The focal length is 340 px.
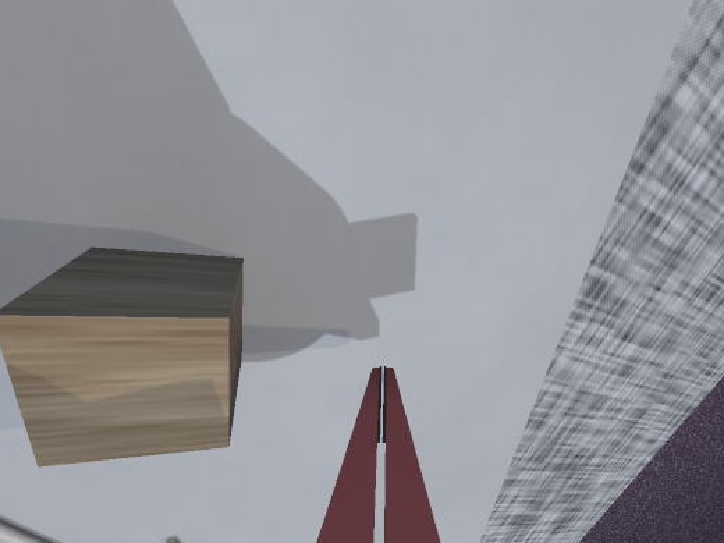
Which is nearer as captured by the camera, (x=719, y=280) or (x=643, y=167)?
(x=643, y=167)

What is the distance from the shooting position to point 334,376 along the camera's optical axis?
131 mm

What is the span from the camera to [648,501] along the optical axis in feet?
5.66

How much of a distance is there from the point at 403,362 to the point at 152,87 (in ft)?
0.38

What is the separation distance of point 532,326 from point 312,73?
130mm

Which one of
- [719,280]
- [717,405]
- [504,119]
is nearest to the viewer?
[504,119]

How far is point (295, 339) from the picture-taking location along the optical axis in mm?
121

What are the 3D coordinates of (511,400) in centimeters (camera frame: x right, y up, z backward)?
(7.7, -6.6, -16.2)

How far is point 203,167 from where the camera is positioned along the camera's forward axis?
0.313ft

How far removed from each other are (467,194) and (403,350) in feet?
0.21

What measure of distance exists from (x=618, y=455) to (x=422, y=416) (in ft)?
0.57

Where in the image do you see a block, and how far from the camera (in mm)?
(126, 355), 71 mm

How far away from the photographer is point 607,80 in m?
0.11

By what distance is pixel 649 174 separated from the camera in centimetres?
12.8

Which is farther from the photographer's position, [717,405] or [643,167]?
[717,405]

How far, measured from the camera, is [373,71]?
0.10m

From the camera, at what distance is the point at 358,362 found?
0.13m

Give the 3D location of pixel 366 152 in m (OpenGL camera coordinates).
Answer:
(0.002, 0.035, -0.102)
